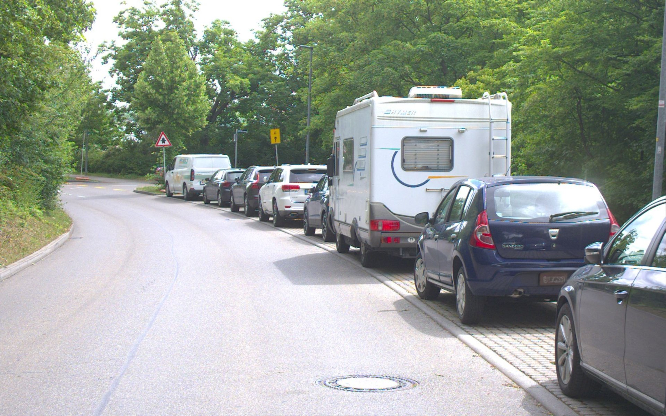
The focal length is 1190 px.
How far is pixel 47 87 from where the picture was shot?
2696 cm

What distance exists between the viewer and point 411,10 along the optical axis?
4310 centimetres

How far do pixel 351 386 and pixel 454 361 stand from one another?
1624 millimetres

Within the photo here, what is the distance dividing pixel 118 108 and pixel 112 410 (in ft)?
229

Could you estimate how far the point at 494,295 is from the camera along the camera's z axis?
11.8 meters

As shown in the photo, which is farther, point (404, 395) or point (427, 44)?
point (427, 44)

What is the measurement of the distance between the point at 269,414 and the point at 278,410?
204 mm

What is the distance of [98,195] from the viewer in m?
58.2

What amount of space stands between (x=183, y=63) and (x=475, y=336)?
48230 millimetres

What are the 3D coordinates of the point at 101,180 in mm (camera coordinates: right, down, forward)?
(-13861, -1434, 71856)

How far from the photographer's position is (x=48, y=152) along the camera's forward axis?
3100 centimetres

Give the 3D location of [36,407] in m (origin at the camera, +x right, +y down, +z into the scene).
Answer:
(-1.99, 1.37, 8.04)

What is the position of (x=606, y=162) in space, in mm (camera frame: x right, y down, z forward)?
(5707, -862, 24639)

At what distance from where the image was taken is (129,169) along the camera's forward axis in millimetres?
76295

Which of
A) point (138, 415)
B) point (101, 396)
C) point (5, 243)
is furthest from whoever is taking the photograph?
point (5, 243)

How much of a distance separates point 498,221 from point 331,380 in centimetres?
347

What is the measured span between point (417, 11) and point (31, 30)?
84.3 feet

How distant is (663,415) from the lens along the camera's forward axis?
20.8ft

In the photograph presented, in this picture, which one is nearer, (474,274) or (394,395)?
(394,395)

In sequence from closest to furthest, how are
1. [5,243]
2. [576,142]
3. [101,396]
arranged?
[101,396], [5,243], [576,142]

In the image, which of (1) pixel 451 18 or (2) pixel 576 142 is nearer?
(2) pixel 576 142

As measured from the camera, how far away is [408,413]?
26.1ft

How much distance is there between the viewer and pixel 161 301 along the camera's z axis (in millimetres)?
15122
